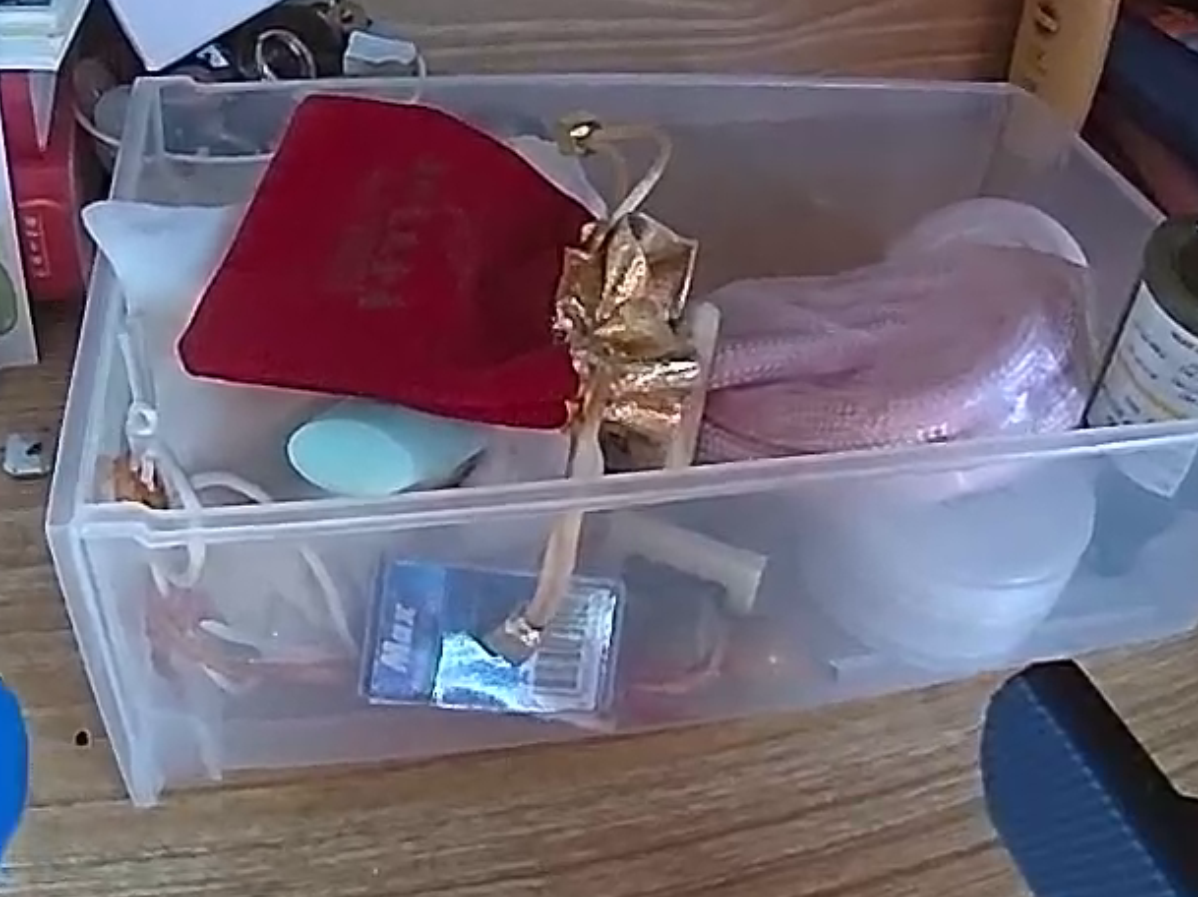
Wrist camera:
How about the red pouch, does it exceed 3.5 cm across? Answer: yes
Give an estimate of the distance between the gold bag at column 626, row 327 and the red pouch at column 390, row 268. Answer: 4.5 cm
